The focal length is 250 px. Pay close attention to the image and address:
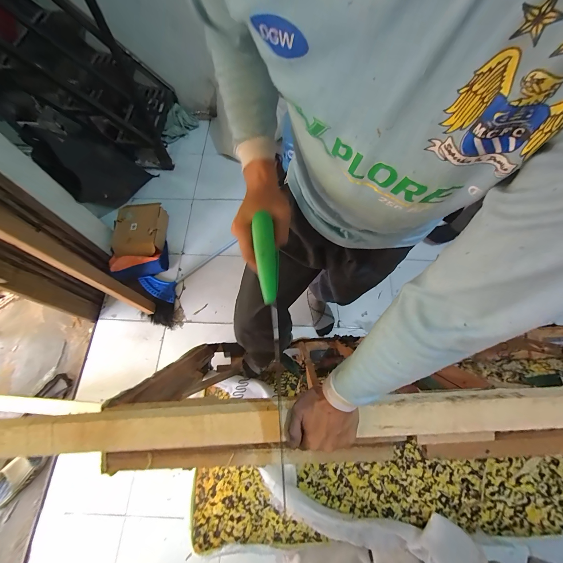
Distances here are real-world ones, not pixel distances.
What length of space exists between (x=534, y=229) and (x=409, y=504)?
1.087m

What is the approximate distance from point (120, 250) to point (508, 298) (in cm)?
147.3

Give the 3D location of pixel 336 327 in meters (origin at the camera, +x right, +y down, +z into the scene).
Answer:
(0.278, 0.232, 1.248)

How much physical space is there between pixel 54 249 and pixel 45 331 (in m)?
0.486

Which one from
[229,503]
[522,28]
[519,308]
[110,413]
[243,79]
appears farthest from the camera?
[229,503]

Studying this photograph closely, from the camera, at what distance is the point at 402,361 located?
1.009 ft

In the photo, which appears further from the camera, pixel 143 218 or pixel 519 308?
pixel 143 218

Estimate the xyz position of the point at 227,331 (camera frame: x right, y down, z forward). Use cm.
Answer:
(-26.9, 24.7, 123.3)

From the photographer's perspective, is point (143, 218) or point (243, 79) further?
point (143, 218)

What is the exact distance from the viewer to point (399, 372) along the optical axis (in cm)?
31.3

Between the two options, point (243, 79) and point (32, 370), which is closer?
point (243, 79)

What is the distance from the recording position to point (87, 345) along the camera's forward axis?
1216 millimetres

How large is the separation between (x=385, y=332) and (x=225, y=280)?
3.625ft

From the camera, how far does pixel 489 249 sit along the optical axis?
0.195 m

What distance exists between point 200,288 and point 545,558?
1754 mm

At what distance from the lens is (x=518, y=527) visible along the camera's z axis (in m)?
0.818

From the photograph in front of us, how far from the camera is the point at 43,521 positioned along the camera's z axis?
3.034ft

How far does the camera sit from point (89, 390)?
109.3cm

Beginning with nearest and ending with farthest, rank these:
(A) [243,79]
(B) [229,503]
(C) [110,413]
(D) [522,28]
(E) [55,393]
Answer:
1. (D) [522,28]
2. (A) [243,79]
3. (C) [110,413]
4. (B) [229,503]
5. (E) [55,393]

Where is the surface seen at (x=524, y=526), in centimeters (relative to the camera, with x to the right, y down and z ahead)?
(80.1, 80.8, 81.9)

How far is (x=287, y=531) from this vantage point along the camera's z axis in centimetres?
82.9

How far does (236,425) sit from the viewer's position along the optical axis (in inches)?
17.39

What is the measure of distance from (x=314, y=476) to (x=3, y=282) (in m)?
1.212
